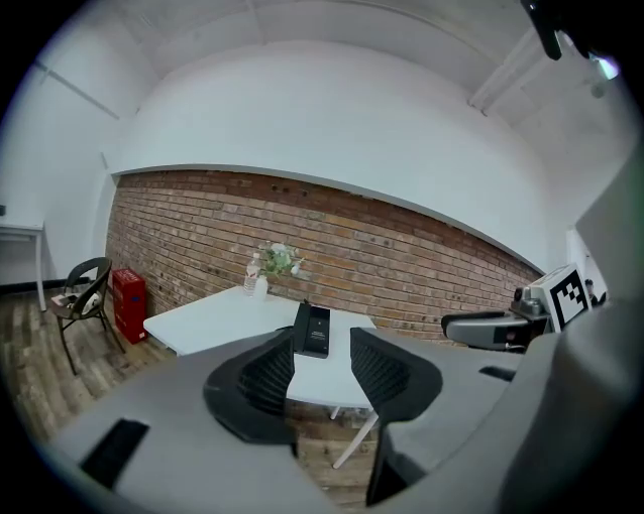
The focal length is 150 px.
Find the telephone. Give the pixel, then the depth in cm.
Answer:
(313, 331), 45.9 cm

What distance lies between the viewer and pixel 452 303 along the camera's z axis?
860mm

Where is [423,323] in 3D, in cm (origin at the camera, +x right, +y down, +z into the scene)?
(67.3, 44.2, 86.1)

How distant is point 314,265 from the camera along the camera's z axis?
0.859 meters

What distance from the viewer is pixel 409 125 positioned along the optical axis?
71.2 cm

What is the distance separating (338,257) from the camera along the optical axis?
85.9 centimetres

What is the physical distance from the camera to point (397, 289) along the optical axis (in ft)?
2.820

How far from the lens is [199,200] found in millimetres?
861

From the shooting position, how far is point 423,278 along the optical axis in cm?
85.9

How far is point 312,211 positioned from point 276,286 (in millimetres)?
488

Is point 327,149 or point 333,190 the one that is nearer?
point 327,149

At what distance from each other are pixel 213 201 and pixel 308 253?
0.736 meters

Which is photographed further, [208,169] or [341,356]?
[208,169]

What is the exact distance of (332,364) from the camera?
391 mm

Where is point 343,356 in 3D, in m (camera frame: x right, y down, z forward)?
(0.070, 0.322, 0.441)

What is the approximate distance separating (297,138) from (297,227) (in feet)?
1.663

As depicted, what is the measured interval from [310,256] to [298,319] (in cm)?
43.3

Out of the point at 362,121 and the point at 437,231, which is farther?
the point at 437,231
